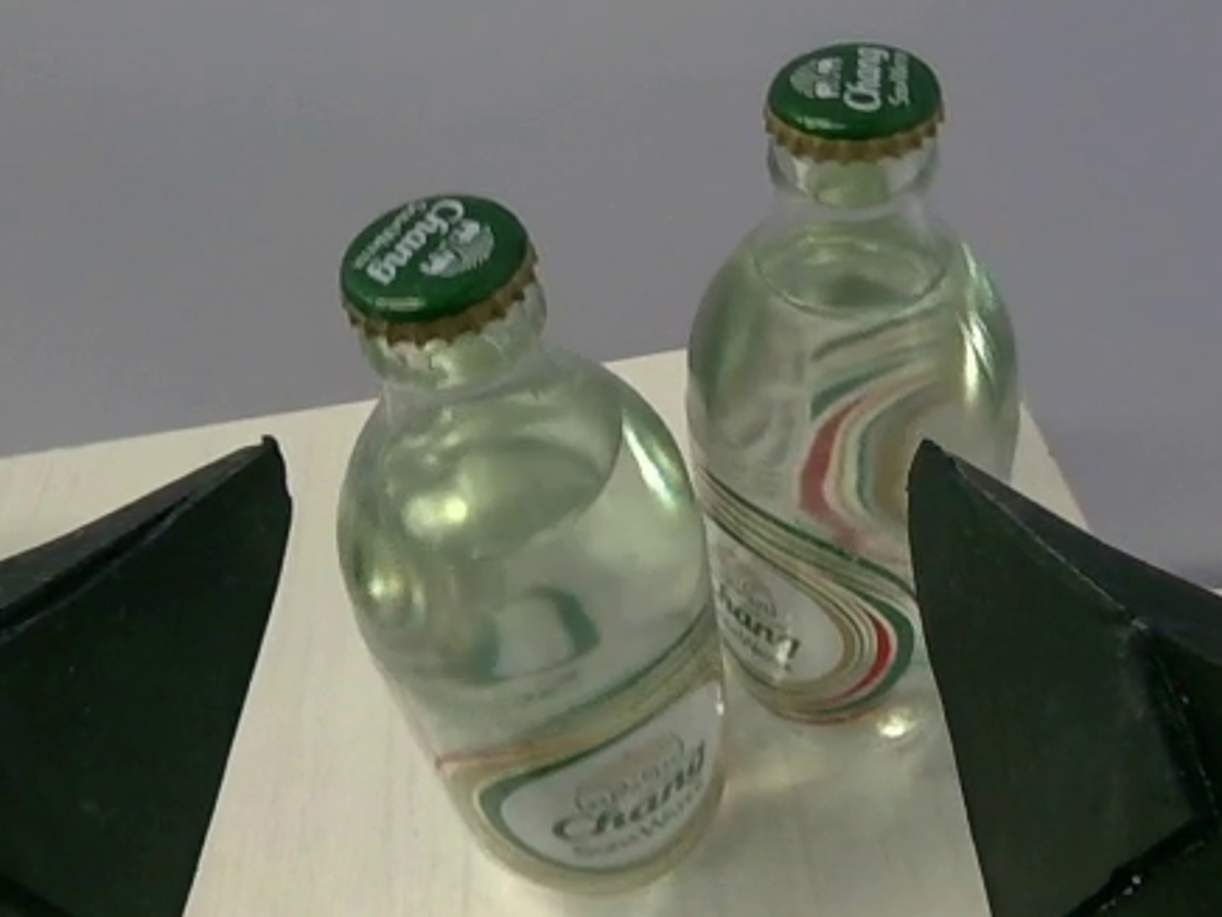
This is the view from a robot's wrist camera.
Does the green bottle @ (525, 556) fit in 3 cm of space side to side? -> no
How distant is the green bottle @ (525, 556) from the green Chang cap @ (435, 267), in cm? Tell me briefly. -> Estimated: 4.7 cm.
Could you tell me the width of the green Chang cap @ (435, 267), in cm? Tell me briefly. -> Somewhere near 2.6 cm.
